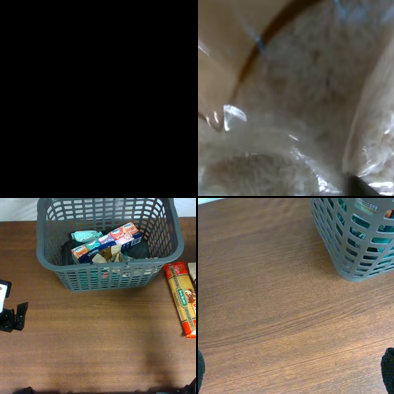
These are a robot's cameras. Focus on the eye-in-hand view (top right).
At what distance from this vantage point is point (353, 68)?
0.274 feet

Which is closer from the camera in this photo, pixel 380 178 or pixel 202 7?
pixel 202 7

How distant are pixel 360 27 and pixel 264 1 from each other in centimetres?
3.2

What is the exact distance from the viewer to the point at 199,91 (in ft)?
0.258

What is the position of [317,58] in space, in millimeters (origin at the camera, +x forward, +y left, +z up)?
(81, -7, 13)

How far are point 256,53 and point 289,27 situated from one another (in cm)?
1.4

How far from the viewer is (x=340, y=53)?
0.269 feet

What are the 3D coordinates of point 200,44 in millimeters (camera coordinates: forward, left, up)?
(76, 31, 17)

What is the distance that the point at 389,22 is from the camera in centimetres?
8.1

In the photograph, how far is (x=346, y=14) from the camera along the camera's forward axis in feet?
0.259

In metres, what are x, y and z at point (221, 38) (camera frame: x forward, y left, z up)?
(0.077, 0.024, 0.020)

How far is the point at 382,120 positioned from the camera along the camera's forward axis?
88 millimetres

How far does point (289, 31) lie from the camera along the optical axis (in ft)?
0.259

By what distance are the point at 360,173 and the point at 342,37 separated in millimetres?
51

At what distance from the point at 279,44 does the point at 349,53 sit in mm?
24

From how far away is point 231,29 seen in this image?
3.00 inches

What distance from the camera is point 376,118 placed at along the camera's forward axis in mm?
88

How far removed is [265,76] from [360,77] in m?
0.032
